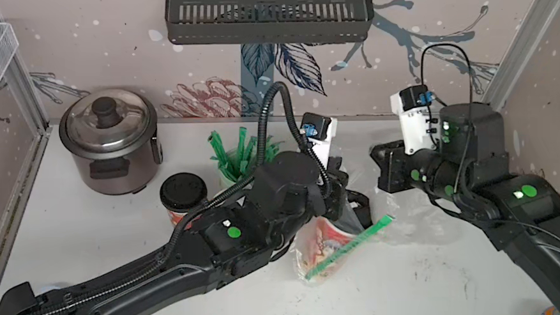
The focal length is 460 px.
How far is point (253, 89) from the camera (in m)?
1.22
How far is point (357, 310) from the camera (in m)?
0.91
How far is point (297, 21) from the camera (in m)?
1.07
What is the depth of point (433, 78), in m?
1.19
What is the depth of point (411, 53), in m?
1.14
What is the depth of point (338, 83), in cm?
121.1
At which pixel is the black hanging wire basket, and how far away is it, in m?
(277, 8), 1.081 m
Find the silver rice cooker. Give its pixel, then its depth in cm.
(112, 142), 93.8 cm
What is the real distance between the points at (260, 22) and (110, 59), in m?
0.38
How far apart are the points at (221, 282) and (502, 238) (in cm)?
31.4
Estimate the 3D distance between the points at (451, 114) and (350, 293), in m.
0.49
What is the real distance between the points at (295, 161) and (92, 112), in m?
0.58
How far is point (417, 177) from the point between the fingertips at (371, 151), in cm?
13.0
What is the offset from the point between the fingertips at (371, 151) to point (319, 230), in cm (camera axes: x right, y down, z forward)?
-8.0, 13.1, 2.4
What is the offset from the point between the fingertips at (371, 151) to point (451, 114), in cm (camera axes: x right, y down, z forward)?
4.0, -4.2, -19.5
